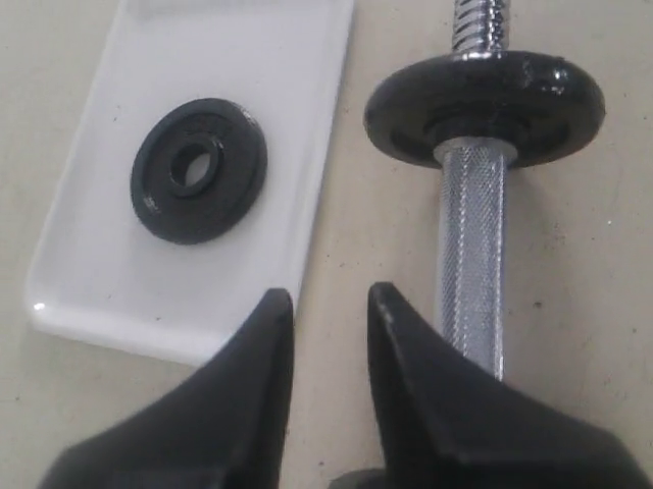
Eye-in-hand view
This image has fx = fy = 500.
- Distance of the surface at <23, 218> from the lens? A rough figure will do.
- 35 cm.
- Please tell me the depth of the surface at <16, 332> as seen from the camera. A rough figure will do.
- 32 cm.
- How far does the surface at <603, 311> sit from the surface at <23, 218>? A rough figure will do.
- 35 cm.
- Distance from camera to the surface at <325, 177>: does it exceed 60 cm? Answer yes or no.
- No.
